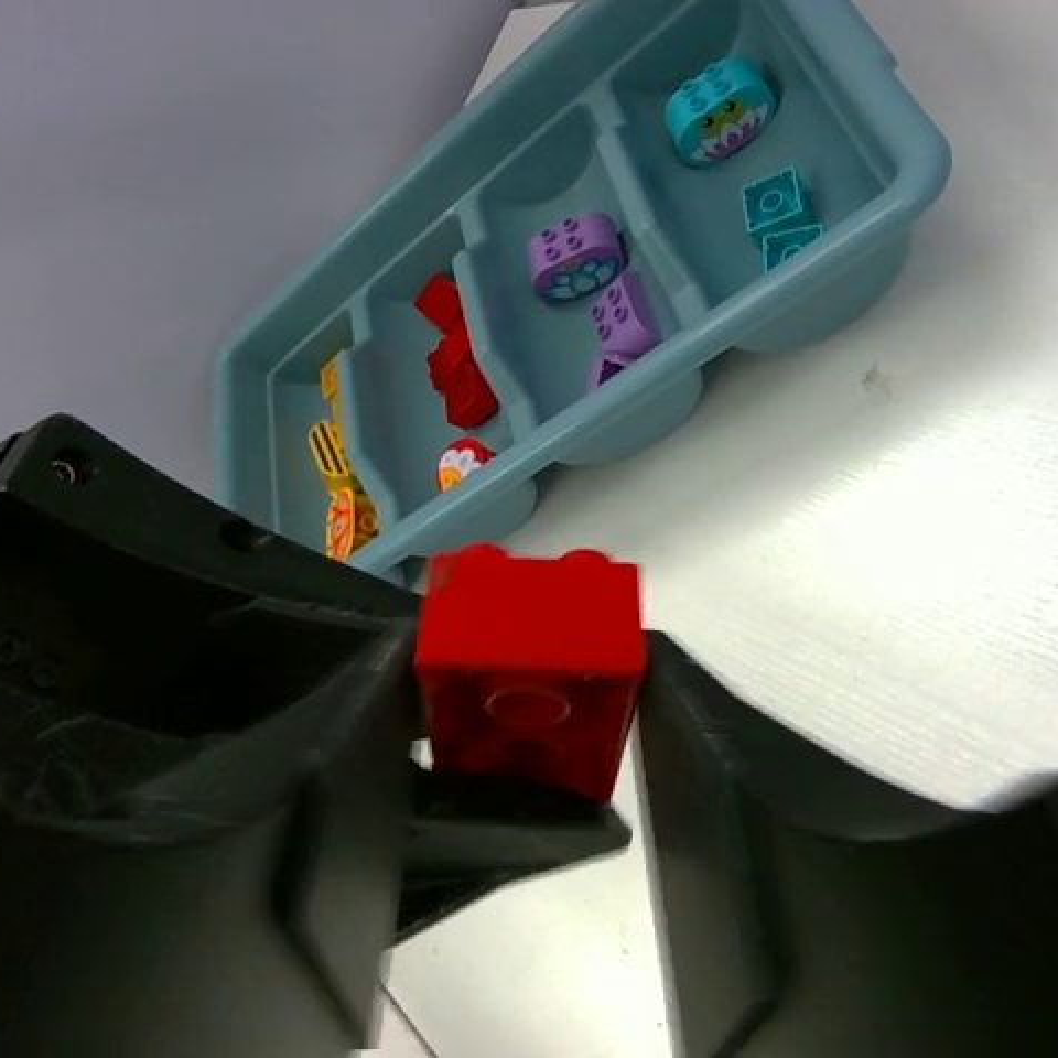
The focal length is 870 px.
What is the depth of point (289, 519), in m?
0.666
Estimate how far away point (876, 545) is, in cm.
41.6
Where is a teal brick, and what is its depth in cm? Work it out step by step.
Position in the image: (719, 106)
Opposite edges: (673, 143), (763, 80)
Size in the image = √((763 − 673)² + (143 − 80)²) = 110 px
True size ≈ 6.1 cm
Distance = focal length × true size / size in the image = 870 × 6.1 / 110 = 48.2 cm
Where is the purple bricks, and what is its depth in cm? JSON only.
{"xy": [576, 254], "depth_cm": 55.0}
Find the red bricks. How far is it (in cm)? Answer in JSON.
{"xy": [455, 364], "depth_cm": 62.1}
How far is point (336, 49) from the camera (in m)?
0.718
